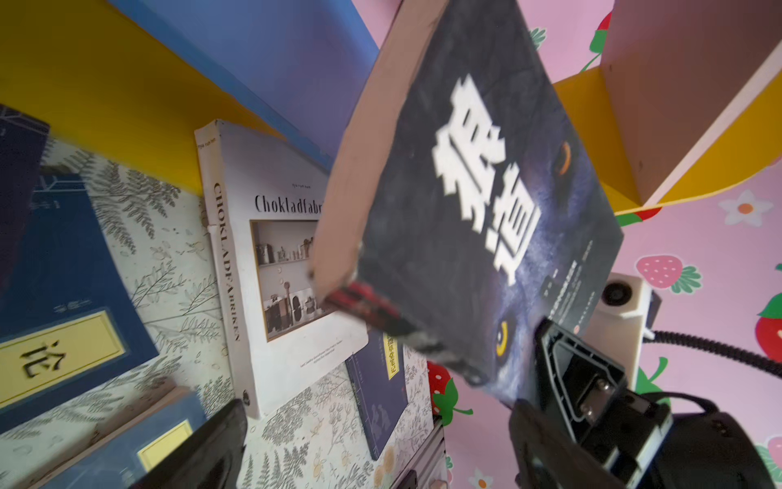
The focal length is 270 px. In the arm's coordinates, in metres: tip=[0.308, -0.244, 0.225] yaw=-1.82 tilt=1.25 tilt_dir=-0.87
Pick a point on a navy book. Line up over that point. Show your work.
Navy book: at (74, 337)
Where the gripper would land: (106, 404)
Gap right in the picture: about -0.033 m
Gap up in the picture: about 0.038 m
Picture right, in the arm's axes = (cos(yaw), sin(yaw)) = (cos(-1.82), sin(-1.82)) = (-0.247, -0.969)
Picture up, in the arm's axes = (-sin(yaw), cos(yaw)) = (0.969, -0.247)
Move = gap right * picture right + gap up * picture up = -0.033 * (-0.247, -0.969) + 0.038 * (0.969, -0.247) = (0.045, 0.023) m
New position = tip + move = (0.308, -0.244) + (0.045, 0.023) = (0.353, -0.221) m
Distance to move = sqrt(0.045^2 + 0.023^2) = 0.051 m
Already lined up (within 0.02 m)? 0.051 >= 0.02, so no
